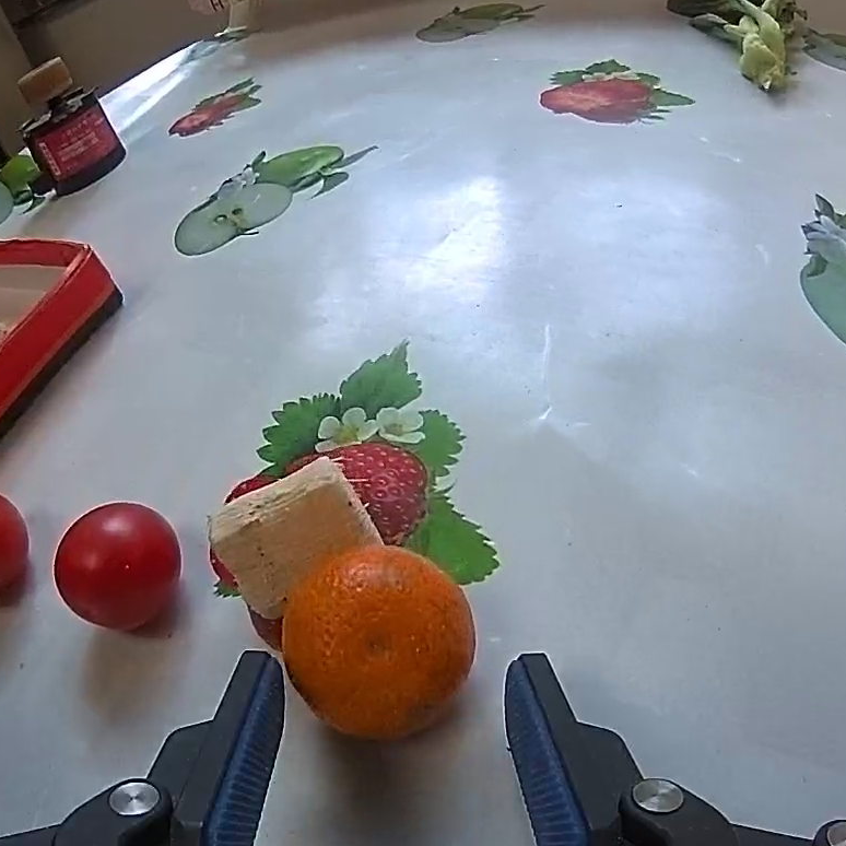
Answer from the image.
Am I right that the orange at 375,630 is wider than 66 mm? No
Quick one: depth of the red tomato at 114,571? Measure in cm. ~14.8 cm
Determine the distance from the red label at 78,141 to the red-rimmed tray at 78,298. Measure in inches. ~8.3 in
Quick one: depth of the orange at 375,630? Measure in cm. ~11.5 cm
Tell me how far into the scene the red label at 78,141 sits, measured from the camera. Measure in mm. ~363 mm
